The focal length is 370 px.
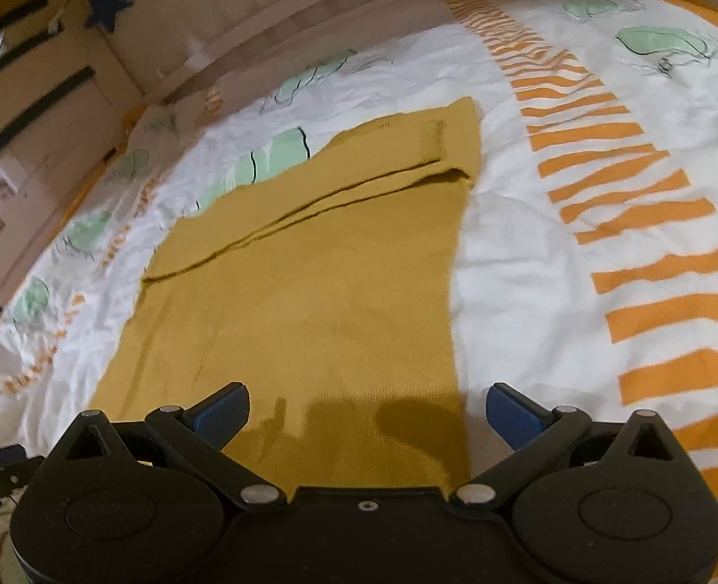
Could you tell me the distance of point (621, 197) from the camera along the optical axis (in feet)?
0.550

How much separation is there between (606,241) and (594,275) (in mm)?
24

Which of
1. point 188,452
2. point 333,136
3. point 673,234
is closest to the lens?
point 188,452

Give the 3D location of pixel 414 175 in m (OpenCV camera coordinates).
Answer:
(0.042, -0.088, 0.266)

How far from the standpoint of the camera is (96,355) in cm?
36.1

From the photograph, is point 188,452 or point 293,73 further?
point 293,73

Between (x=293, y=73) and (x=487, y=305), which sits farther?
(x=293, y=73)

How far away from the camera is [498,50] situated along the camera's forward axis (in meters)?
0.380

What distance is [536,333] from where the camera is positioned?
0.149 m

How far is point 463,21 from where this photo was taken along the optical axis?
1.804ft

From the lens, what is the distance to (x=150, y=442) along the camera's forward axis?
0.076 m

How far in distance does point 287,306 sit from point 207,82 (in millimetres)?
1245

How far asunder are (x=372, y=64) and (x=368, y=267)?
52.9 centimetres

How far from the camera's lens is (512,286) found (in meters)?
0.171

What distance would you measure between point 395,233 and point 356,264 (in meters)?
0.032

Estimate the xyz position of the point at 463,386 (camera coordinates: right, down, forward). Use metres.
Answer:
(0.044, 0.040, 0.148)

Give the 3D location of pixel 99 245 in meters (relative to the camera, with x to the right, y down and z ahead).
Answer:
(-0.610, -0.114, 0.703)

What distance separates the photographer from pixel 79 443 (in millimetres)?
64

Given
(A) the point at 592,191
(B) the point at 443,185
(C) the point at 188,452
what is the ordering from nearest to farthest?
(C) the point at 188,452
(A) the point at 592,191
(B) the point at 443,185

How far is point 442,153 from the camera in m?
0.271

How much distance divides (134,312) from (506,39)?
1.996ft

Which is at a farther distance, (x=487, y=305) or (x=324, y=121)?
(x=324, y=121)

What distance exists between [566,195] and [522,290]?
3.14 inches
